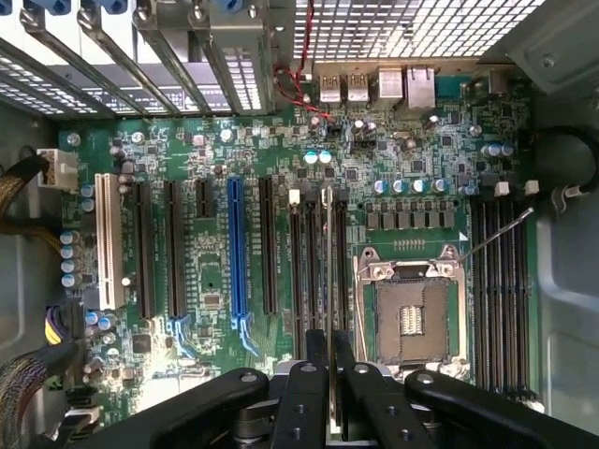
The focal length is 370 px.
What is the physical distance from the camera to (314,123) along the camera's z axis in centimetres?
23.7

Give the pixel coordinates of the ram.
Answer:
(328, 262)

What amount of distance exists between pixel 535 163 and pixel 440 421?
0.224 metres

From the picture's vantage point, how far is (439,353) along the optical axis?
0.823 feet

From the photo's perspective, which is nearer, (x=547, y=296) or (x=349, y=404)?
(x=349, y=404)

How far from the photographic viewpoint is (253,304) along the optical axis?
24.7 centimetres

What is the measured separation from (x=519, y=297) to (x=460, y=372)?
0.066 m

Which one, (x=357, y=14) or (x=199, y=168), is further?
(x=199, y=168)

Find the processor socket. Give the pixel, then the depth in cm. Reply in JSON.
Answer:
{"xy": [412, 318], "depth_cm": 25.0}

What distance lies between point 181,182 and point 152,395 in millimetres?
143

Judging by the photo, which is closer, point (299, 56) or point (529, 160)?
point (299, 56)

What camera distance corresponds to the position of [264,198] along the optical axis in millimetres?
240

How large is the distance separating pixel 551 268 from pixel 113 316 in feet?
0.968

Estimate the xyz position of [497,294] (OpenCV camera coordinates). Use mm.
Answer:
(136, 45, 251)

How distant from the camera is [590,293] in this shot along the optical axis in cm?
21.5

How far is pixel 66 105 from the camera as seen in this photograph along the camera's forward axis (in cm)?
21.4

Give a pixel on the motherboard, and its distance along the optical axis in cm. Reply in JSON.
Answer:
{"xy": [206, 272], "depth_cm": 24.6}

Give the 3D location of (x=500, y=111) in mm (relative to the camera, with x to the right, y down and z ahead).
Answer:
(140, -82, 255)

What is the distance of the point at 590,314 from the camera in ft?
0.708

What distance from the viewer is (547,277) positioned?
24.8 centimetres
